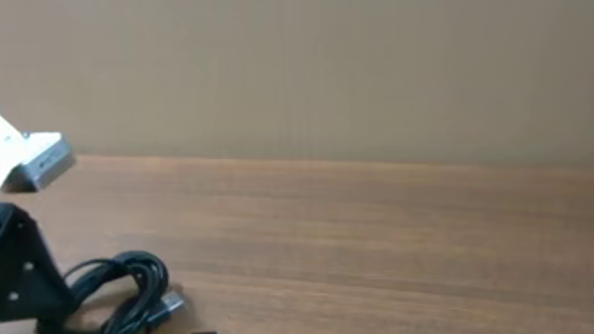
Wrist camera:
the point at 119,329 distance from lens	39.1 cm
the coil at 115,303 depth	44.4 cm
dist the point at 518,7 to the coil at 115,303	44.7 cm
